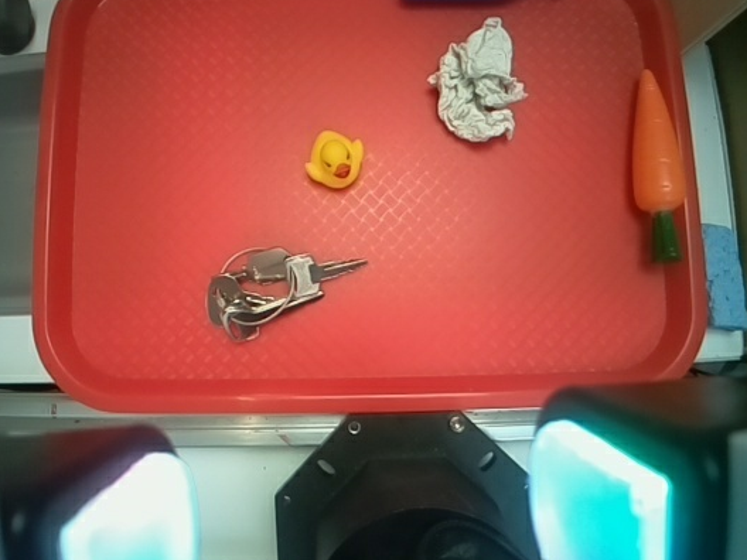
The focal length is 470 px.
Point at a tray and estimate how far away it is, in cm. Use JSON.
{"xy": [152, 369], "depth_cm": 28.8}
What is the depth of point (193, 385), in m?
0.29
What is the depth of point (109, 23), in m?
0.30
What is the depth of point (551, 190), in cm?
29.8
